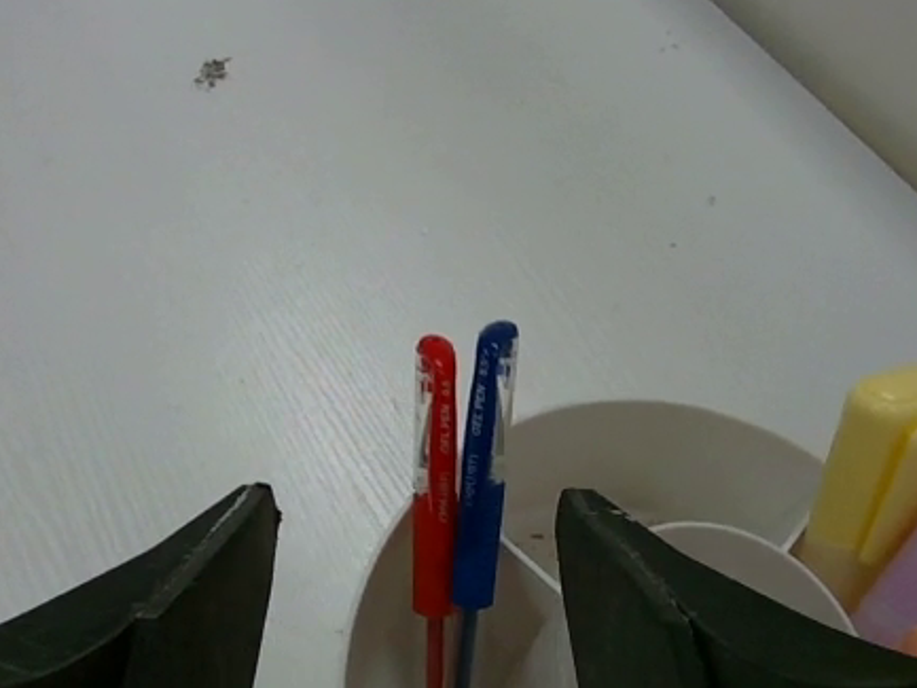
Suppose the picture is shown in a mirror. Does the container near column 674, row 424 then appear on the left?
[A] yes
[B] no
A
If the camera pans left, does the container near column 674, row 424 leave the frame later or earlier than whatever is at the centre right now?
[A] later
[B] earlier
B
